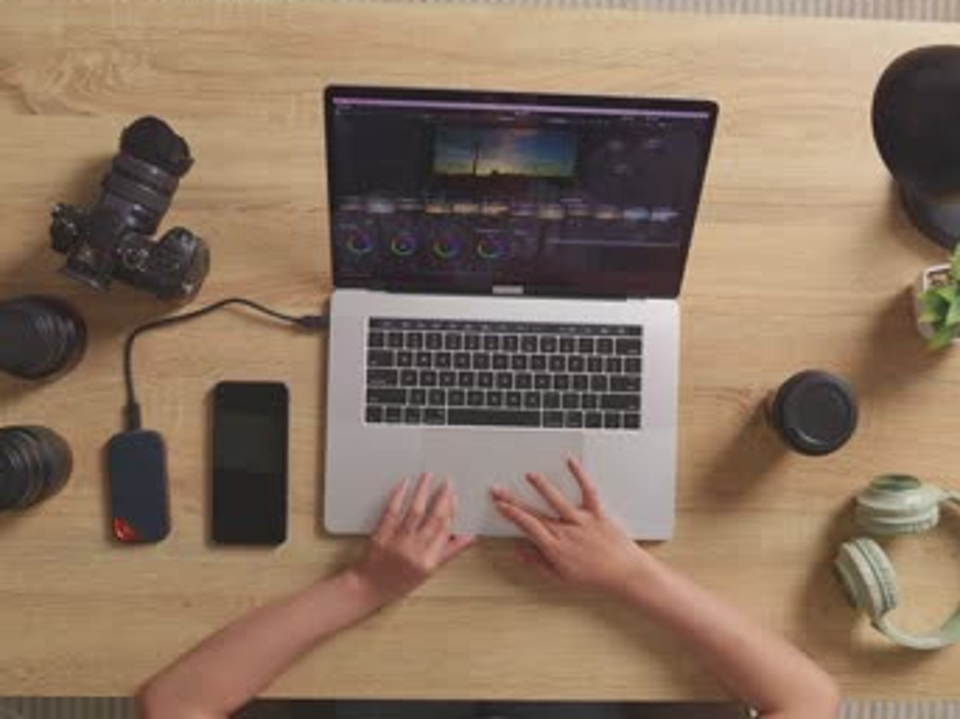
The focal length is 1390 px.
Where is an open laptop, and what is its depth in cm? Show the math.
Pixel: (505, 295)
Edge pixels: (471, 530), (533, 93)
Size in the image = √((533 − 471)² + (530 − 93)²) = 441 px
Real size ≈ 43.6 cm
Depth = focal length × real size ÷ size in the image = 1390 × 43.6 ÷ 441 = 137.4 cm
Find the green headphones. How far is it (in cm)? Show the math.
Pixel: (880, 574)
Edge pixels: (871, 482), (958, 639)
Size in the image = √((958 − 871)² + (639 − 482)²) = 179 px
Real size ≈ 17.4 cm
Depth = focal length × real size ÷ size in the image = 1390 × 17.4 ÷ 179 = 135.1 cm
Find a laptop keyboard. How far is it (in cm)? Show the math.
Pixel: (505, 373)
Edge pixels: (368, 370), (642, 376)
Size in the image = √((642 − 368)² + (376 − 370)²) = 274 px
Real size ≈ 27.2 cm
Depth = focal length × real size ÷ size in the image = 1390 × 27.2 ÷ 274 = 138.0 cm
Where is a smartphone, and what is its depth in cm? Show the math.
Pixel: (250, 463)
Edge pixels: (250, 384), (250, 544)
Size in the image = 544 − 384 = 160 px
Real size ≈ 15.8 cm
Depth = focal length × real size ÷ size in the image = 1390 × 15.8 ÷ 160 = 137.3 cm
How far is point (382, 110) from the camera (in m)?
1.24
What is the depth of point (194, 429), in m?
1.38
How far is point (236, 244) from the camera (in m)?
1.40
